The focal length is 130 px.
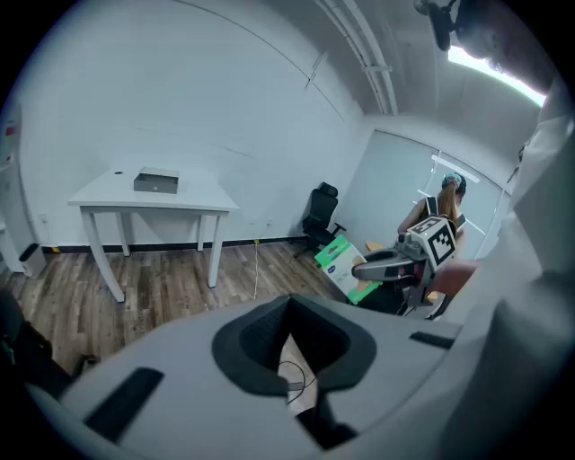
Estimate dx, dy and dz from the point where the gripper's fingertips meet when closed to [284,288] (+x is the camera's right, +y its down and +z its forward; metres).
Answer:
(-0.046, 0.564, 1.218)

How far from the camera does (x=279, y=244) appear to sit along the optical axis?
2.042 meters

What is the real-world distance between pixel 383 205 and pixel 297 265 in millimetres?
1443

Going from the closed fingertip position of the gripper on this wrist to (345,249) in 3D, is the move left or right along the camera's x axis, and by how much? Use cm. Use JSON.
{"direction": "right", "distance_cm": 9.4}

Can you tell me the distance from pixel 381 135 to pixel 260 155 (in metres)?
1.805

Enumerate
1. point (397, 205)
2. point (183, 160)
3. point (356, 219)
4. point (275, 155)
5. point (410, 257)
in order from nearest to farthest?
1. point (410, 257)
2. point (183, 160)
3. point (275, 155)
4. point (397, 205)
5. point (356, 219)

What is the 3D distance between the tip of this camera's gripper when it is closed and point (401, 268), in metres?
0.193

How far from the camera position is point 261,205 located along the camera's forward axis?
152.3 cm

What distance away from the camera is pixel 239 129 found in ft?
3.060

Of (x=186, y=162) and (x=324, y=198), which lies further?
(x=324, y=198)

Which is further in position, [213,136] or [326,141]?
[326,141]

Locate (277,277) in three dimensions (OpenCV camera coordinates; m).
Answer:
(-0.119, 0.530, 1.437)

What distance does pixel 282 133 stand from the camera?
3.816 feet

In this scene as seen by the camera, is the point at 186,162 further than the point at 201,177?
No

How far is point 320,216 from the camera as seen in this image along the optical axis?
2.016 metres

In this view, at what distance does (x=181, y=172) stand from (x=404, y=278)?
52.65 inches

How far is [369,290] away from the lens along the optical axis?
217 mm

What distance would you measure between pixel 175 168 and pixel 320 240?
1674 mm

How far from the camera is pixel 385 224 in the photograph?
5.334ft

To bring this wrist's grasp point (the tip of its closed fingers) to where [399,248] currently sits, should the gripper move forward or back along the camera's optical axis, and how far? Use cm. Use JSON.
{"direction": "forward", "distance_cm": 11.4}

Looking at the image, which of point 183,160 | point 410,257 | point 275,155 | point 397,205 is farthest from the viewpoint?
point 397,205

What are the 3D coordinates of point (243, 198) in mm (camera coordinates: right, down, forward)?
(-451, -316, 1333)

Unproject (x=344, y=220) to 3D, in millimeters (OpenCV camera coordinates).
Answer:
(904, -135, 2076)

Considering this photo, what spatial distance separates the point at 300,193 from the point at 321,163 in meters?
0.500

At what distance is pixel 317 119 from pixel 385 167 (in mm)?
1134

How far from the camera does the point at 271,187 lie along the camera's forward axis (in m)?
1.460

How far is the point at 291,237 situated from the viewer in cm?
223.0
